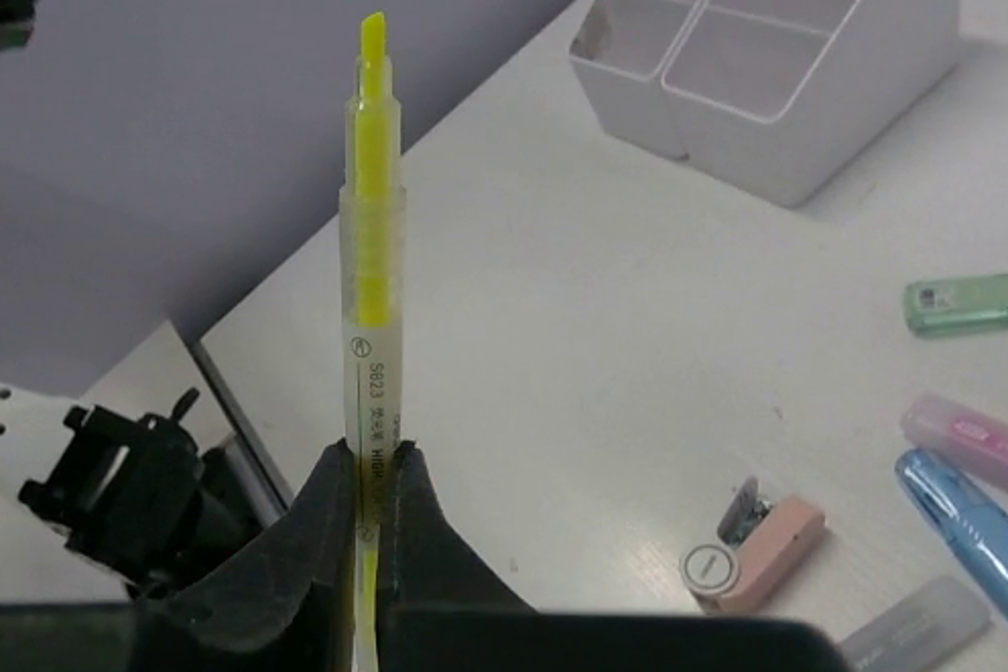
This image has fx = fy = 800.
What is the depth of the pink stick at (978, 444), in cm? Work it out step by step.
Physical size: about 2.6 cm
Opposite edges: (966, 470), (993, 418)
Apparent size = sqrt((993 - 966)^2 + (470 - 418)^2) = 59 px
Distance from the camera = focal length * physical size / apparent size = 800 * 2.6 / 59 = 35.3 cm
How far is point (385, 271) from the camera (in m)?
0.12
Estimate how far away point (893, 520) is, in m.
0.35
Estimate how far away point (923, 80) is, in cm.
46.9
